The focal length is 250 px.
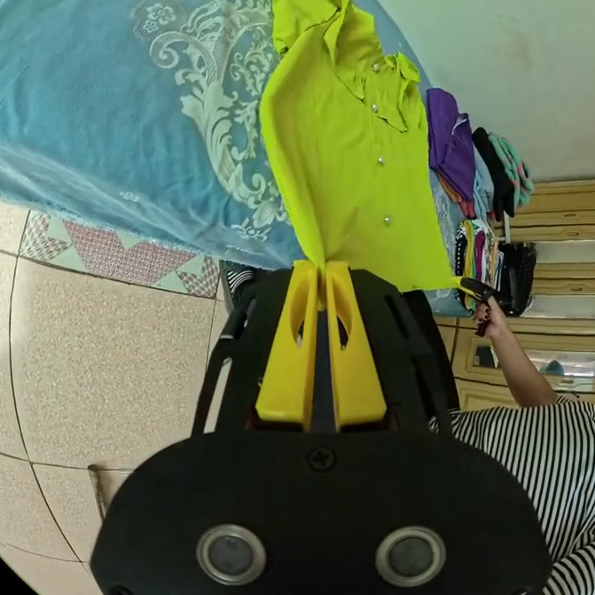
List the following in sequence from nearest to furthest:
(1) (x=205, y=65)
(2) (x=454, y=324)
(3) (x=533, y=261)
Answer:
(1) (x=205, y=65), (3) (x=533, y=261), (2) (x=454, y=324)

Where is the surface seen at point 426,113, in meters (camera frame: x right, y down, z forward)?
(0.465, -0.663, 0.670)

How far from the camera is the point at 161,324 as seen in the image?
0.67 m

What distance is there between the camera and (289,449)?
0.05 m

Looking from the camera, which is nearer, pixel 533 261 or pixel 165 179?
pixel 165 179

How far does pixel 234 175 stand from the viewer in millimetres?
236

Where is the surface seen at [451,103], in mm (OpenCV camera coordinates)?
(585, -739, 650)

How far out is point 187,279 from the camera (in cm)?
71.3

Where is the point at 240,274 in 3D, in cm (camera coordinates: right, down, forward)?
(-17.3, -6.8, 74.9)

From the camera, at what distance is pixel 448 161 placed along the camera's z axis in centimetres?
64.2

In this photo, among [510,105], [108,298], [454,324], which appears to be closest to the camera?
[108,298]

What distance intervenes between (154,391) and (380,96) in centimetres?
98.8

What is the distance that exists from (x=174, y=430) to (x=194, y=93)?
88.0cm

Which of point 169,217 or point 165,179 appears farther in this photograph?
point 169,217

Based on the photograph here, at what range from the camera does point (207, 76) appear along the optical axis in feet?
0.63

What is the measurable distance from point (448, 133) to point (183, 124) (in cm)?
89.6

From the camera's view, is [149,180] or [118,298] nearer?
[149,180]

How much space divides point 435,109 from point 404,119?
0.34 m

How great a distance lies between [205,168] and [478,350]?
184.6 centimetres

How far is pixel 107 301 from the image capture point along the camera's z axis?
1.846 ft

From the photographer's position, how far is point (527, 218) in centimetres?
116.6

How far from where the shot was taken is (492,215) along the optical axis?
98.0cm

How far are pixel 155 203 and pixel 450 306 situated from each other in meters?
1.15
